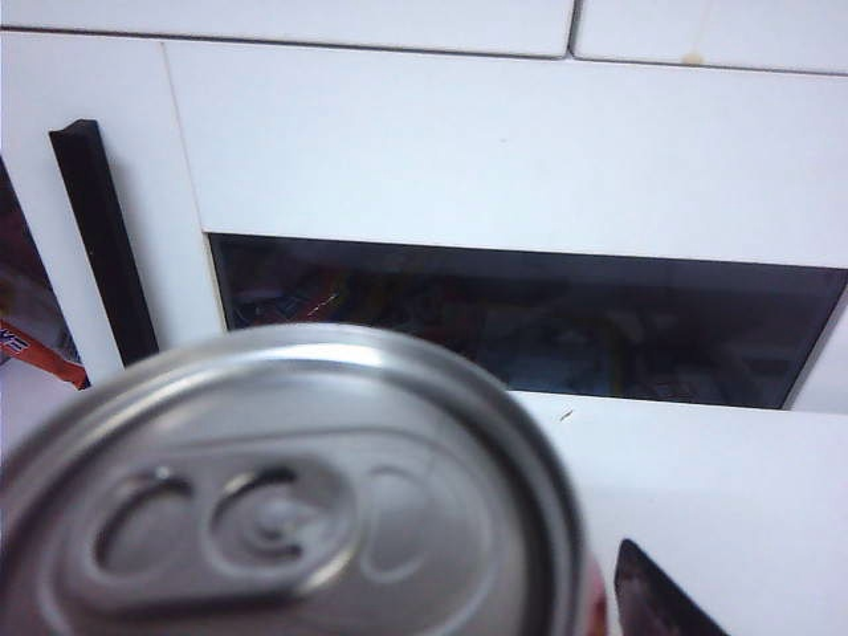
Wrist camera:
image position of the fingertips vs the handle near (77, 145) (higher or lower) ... lower
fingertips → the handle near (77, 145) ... 175 mm
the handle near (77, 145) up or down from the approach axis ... up
